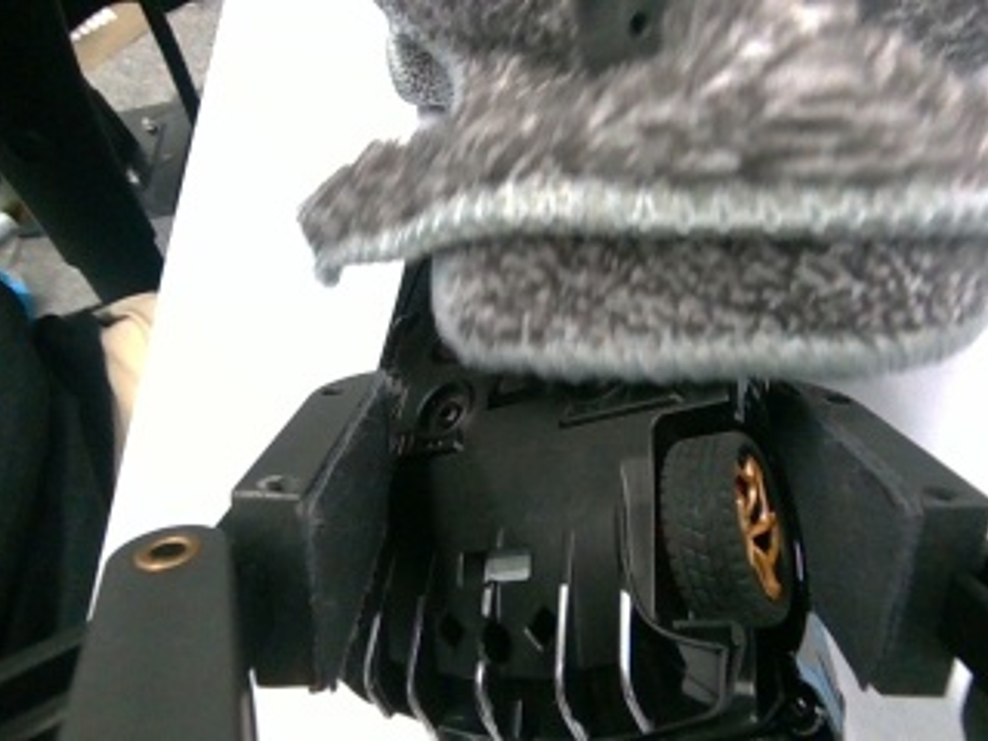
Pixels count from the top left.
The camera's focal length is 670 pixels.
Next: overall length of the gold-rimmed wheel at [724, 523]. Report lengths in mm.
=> 19 millimetres.
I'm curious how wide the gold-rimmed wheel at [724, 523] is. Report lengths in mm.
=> 13 millimetres.
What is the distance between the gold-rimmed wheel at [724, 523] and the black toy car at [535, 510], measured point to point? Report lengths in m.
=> 0.022 metres.
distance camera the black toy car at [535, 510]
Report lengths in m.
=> 0.080 metres.
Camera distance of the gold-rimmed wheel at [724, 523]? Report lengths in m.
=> 0.069 metres.
